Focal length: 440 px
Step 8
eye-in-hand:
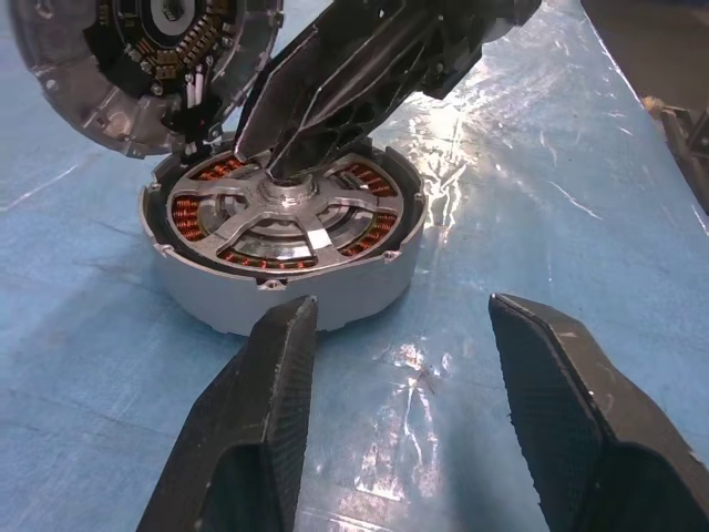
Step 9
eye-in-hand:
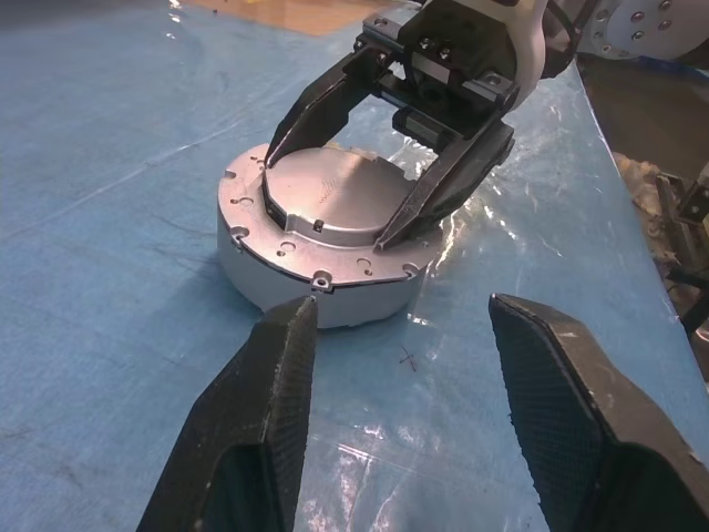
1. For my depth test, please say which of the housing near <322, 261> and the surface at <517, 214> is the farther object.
The surface at <517, 214>.
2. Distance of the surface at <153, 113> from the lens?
12.4 inches.
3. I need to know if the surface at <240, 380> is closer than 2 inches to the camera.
Nope.
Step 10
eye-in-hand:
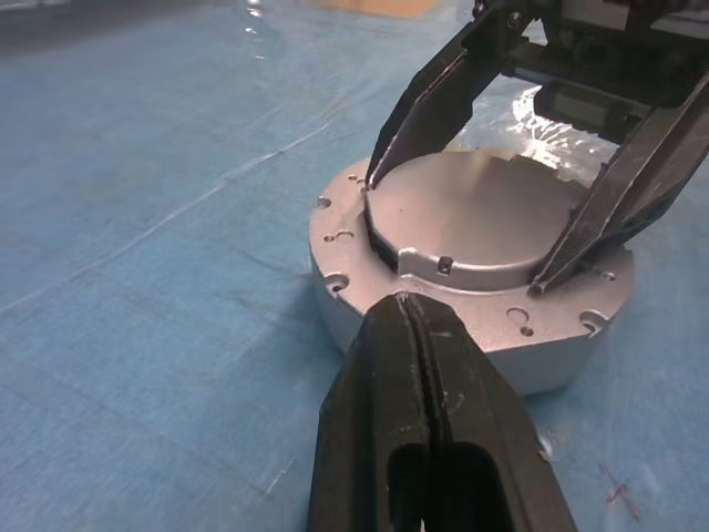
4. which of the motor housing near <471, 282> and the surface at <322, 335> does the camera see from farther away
The surface at <322, 335>.
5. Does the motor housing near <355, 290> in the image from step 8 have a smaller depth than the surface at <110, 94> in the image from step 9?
Yep.
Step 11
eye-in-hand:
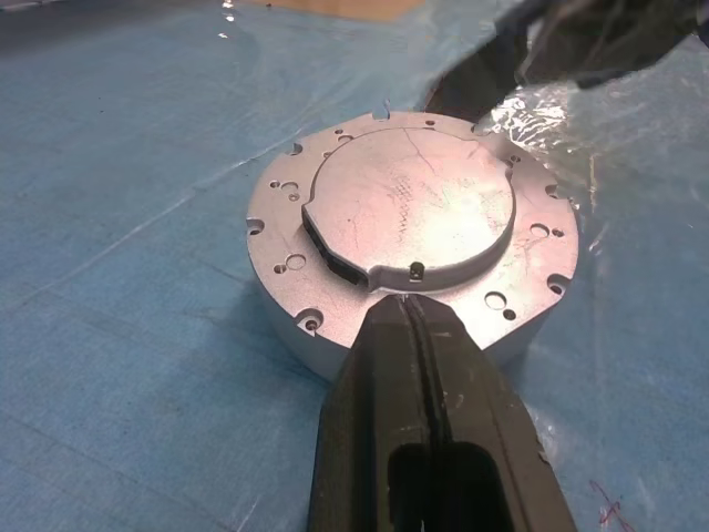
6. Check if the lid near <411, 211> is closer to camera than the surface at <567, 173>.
Yep.
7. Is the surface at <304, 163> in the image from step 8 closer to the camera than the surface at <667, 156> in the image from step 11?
Yep.
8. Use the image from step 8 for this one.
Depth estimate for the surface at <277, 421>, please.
2.5 inches.
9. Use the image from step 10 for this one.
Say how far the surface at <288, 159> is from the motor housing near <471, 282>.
5.9 inches.
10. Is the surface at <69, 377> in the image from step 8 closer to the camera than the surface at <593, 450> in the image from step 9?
Nope.
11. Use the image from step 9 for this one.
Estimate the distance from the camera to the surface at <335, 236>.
6.4 inches.
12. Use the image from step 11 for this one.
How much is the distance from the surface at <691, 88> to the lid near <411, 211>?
13.8 inches.
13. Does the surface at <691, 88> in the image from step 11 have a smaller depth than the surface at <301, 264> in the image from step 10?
Nope.
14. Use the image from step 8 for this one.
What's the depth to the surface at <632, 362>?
5.6 inches.
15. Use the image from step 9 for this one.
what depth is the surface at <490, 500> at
5.3 inches.
